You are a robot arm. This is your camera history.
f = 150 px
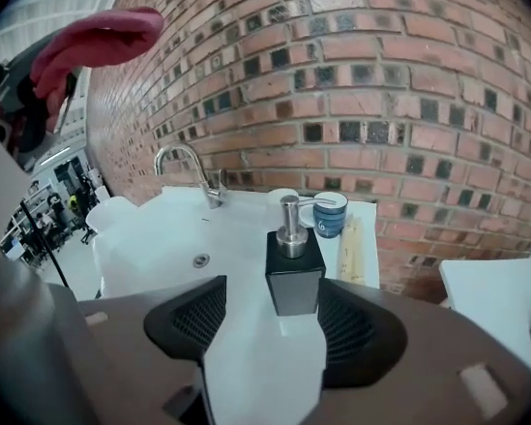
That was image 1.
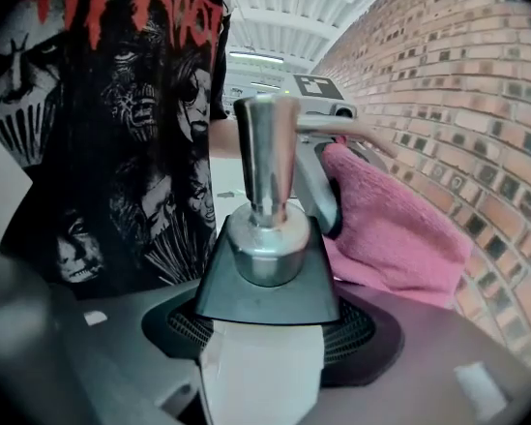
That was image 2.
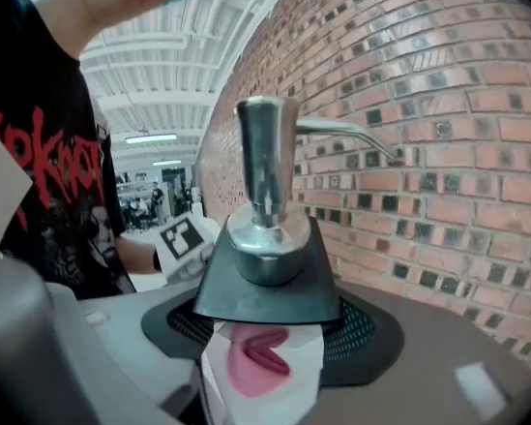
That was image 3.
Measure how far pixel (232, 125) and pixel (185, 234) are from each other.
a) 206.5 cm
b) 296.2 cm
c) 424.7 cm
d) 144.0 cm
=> d)
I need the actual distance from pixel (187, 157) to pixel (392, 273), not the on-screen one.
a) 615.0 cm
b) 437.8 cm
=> a)
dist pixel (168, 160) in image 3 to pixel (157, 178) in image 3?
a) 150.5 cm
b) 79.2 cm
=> b)
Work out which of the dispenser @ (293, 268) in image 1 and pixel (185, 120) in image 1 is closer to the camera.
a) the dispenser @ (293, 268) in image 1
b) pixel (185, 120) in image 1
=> a)
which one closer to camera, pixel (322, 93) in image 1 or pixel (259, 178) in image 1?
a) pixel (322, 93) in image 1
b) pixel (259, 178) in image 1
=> a)
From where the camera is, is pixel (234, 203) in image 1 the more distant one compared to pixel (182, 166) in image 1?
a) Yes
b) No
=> b)
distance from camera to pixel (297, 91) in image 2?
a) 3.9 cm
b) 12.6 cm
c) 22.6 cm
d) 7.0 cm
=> b)
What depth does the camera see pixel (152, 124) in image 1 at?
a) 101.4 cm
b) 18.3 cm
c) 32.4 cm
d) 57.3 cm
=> d)
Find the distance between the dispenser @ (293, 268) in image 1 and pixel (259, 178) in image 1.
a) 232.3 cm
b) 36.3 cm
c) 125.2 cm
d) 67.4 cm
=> b)
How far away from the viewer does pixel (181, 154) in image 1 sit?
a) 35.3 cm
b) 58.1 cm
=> b)
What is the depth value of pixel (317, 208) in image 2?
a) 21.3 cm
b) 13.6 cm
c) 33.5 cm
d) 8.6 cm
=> d)
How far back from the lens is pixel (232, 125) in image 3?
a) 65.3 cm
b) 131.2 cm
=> b)
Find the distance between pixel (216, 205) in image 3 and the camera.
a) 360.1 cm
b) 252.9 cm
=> b)
